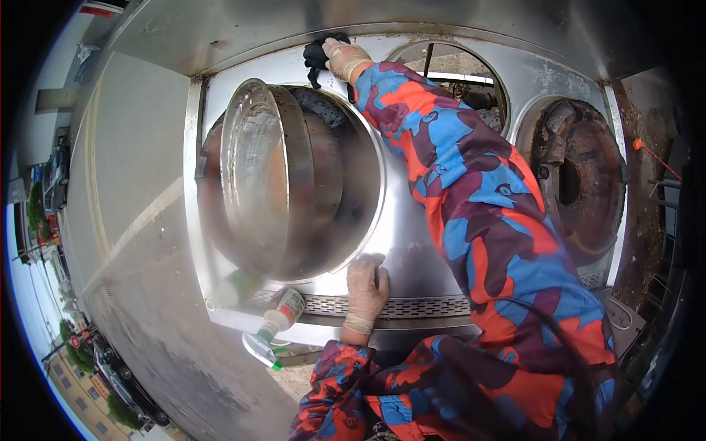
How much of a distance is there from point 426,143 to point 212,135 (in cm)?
44.1

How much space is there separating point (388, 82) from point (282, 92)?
5.43 inches

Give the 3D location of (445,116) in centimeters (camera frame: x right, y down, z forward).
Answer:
(9.2, -10.2, 19.3)

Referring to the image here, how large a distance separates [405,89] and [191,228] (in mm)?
583

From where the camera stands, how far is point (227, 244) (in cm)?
46.8

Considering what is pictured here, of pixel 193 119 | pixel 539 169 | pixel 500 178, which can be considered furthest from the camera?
pixel 193 119

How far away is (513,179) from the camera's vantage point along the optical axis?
0.454ft

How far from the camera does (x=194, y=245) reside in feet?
1.622

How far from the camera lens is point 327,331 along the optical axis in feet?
1.559

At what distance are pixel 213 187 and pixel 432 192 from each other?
44.3cm

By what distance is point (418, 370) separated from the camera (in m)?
0.200

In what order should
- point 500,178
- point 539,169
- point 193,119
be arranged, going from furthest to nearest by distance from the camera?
point 193,119, point 539,169, point 500,178

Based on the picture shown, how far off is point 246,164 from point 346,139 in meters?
0.224

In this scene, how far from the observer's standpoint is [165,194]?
1576 millimetres

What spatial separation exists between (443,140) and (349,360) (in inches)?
15.26

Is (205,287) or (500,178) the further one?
(205,287)

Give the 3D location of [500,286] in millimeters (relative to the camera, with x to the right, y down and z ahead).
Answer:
(101, 46, 123)

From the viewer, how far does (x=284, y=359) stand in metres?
1.338

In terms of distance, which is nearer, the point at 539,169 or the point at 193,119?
the point at 539,169

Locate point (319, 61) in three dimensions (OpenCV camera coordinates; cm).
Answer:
(-6.9, -33.2, 38.6)

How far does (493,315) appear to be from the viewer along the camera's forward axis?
12.5 centimetres

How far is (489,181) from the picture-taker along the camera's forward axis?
0.158 metres
